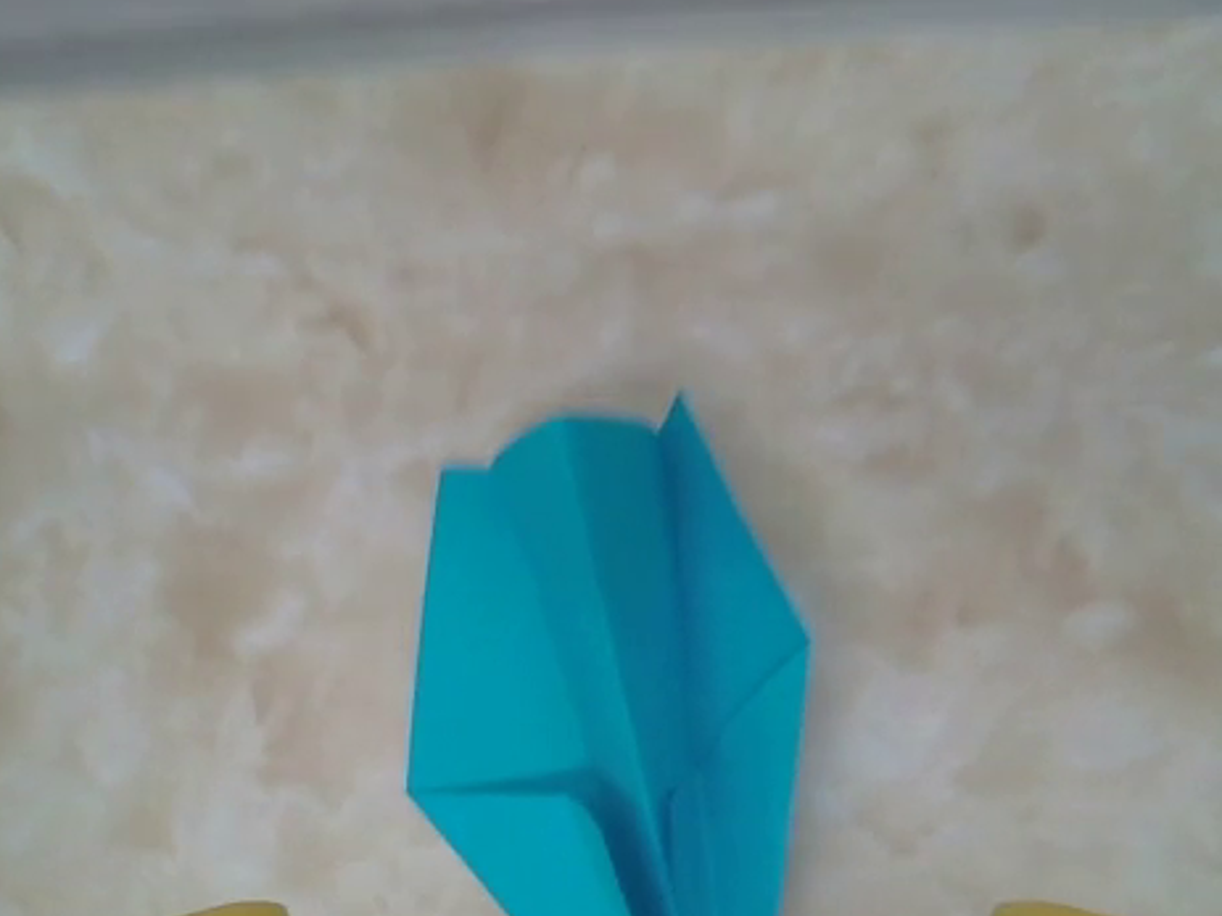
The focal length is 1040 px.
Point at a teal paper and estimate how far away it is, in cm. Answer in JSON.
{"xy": [632, 904], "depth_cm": 26.0}
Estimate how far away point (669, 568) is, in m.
0.285
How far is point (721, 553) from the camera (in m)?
0.283
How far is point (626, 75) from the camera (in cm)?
36.8
